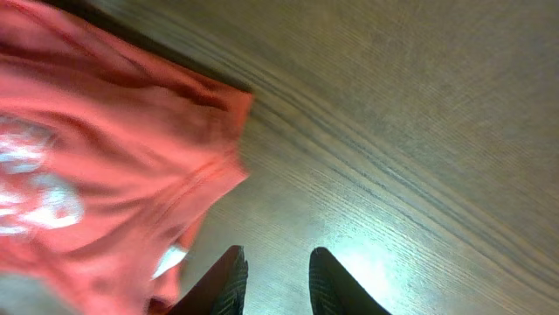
### sideways offset the T-shirt near [120, 125] vs gripper
I need it in cm. Digits only. Positive means right.
-10.5

### In the camera on the hand, the T-shirt near [120, 125] is how much up or down from the gripper center line, in cm? Digits only. Use signs: + is up.
1.1

### Still short of the T-shirt near [120, 125] after the jaws advance 30 cm straight ahead? Return a boolean.
False

